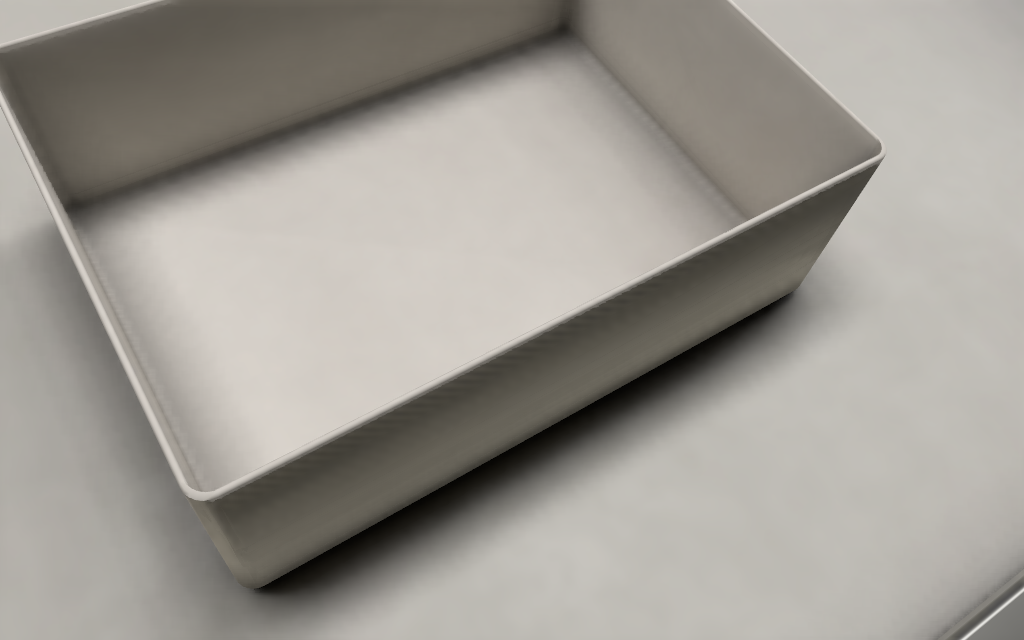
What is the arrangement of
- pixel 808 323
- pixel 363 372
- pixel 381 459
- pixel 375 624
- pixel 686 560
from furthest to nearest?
pixel 808 323, pixel 363 372, pixel 686 560, pixel 375 624, pixel 381 459

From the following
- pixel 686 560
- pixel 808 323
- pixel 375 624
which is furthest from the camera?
pixel 808 323

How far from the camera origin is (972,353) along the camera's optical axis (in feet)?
1.708

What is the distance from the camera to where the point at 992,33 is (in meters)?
0.684

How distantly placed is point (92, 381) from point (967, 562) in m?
0.462

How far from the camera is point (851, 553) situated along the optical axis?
448mm

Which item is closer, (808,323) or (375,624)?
(375,624)

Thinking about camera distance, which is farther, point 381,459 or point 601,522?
point 601,522

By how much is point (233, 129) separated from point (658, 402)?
0.301 metres

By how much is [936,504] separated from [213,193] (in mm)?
444

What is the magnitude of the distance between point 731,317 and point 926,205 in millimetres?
187

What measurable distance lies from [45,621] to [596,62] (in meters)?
0.470

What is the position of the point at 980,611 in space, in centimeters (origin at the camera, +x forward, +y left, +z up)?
(41.6, -22.2, -13.8)

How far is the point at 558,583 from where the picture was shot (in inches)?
16.75

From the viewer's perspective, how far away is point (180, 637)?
0.396m

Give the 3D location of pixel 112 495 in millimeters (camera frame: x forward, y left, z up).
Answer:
(428, 194, -85)

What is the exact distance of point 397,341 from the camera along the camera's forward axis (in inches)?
19.08

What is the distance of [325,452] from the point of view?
332mm

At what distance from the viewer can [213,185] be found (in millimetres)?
530

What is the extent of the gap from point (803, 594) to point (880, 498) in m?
0.073

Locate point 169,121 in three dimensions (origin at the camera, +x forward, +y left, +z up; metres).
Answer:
(0.502, 0.196, 0.113)

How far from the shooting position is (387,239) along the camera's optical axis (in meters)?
0.521

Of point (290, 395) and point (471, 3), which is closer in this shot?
point (290, 395)
